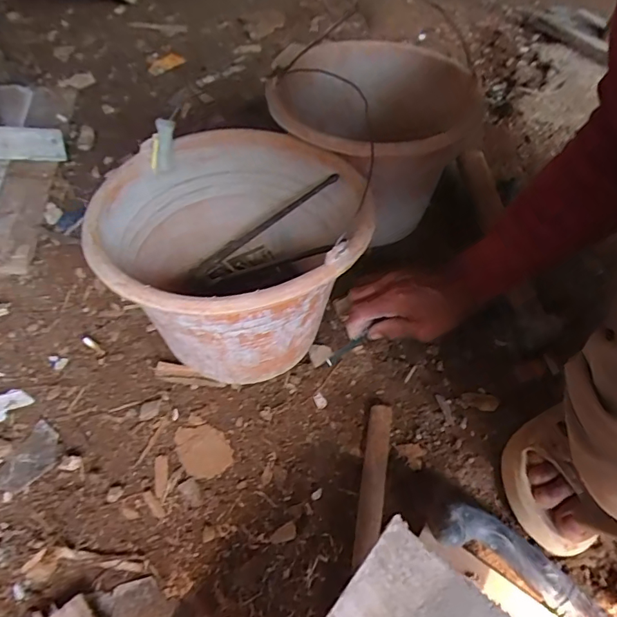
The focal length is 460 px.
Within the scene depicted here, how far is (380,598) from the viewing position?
1.052 ft

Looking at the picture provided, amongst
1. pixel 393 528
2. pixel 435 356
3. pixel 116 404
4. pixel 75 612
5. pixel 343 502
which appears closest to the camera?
pixel 393 528

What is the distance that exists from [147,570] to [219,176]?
442mm

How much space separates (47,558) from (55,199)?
554mm

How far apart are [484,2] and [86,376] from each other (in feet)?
4.908

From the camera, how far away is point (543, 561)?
44.3cm

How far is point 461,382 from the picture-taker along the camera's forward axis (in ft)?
1.947

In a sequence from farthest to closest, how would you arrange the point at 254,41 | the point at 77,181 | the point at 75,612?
the point at 254,41 > the point at 77,181 > the point at 75,612

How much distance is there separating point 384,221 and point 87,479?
18.24 inches

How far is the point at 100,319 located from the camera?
62.6cm

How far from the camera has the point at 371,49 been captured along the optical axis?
0.667 meters

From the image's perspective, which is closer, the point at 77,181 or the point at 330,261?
the point at 330,261

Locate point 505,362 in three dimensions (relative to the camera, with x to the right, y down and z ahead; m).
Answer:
(0.256, 0.070, 0.605)

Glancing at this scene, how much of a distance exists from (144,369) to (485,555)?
1.435ft

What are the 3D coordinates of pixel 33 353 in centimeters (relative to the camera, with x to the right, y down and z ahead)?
(-34.7, 5.7, 58.6)

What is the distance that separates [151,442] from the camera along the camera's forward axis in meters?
0.525

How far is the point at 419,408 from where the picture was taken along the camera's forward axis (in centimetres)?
56.7

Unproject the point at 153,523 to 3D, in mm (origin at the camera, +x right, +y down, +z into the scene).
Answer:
(-158, 220, 473)

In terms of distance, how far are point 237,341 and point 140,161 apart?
0.758 feet

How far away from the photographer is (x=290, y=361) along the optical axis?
1.843 ft

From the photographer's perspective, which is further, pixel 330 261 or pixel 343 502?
pixel 343 502

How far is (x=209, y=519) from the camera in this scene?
0.480 m

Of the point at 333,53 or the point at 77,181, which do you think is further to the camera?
the point at 77,181
